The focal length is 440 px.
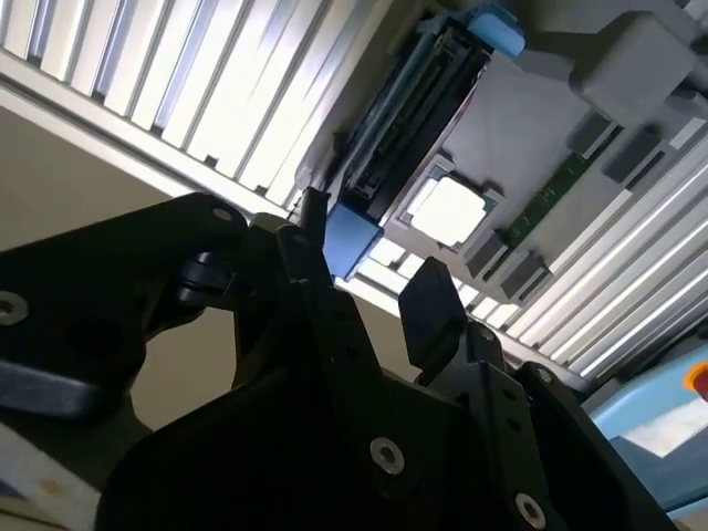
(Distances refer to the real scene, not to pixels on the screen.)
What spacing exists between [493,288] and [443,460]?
290mm

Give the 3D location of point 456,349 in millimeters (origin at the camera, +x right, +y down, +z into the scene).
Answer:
(29, 24, 121)

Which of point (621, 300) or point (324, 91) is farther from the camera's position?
point (621, 300)

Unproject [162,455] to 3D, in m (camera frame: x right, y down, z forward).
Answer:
(-0.026, 0.026, 0.059)

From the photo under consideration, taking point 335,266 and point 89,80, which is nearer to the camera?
point 335,266

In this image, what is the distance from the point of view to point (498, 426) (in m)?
0.081

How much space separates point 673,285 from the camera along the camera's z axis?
0.357m

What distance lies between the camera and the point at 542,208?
12.15 inches

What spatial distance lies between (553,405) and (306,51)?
254mm

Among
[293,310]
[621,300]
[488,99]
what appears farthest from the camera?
[621,300]

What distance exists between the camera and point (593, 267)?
1.148ft

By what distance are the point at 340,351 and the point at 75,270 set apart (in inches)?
1.89

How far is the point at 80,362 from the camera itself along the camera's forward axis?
0.061 metres

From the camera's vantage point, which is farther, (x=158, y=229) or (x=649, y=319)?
(x=649, y=319)

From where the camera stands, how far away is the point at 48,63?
28.4cm

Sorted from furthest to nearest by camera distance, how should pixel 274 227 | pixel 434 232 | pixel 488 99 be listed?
pixel 434 232, pixel 488 99, pixel 274 227

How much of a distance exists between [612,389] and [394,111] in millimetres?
358

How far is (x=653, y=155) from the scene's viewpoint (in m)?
0.280

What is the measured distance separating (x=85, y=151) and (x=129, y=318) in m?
0.303

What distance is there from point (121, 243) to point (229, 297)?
0.026 m

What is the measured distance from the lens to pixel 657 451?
0.413m

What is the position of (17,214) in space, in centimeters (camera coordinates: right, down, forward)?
(-26.3, -3.9, 34.1)

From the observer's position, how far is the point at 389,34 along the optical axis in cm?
26.8
